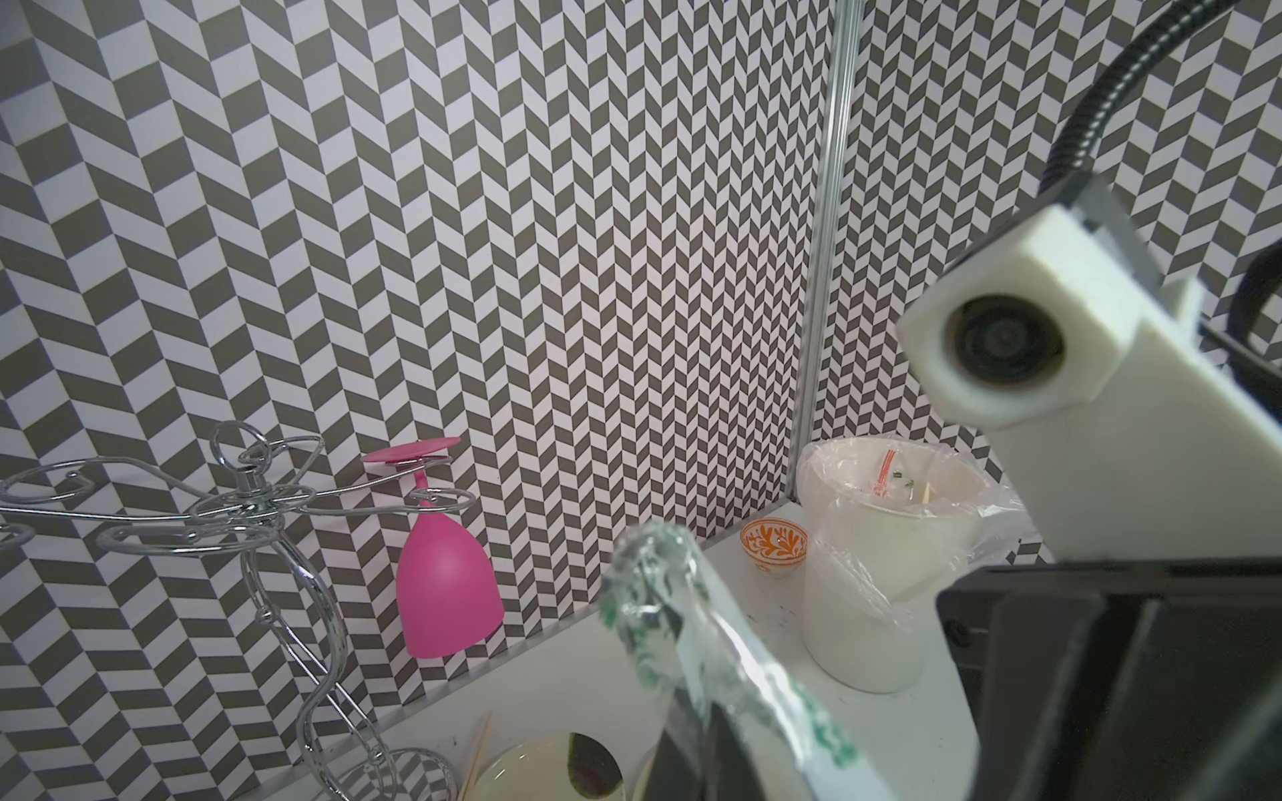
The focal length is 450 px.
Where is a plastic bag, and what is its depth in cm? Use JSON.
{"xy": [910, 512], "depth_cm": 42.1}
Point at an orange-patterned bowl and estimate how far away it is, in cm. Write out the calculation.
Pixel: (772, 538)
Edges: (774, 518), (774, 576)
Apparent span = 576 − 518 = 58 px
Actual span ≈ 9.4 cm
Depth = focal length × actual span ÷ apparent span = 450 × 9.4 ÷ 58 = 72.9 cm
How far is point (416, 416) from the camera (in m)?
0.45
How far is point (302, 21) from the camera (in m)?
0.33
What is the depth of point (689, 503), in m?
0.74
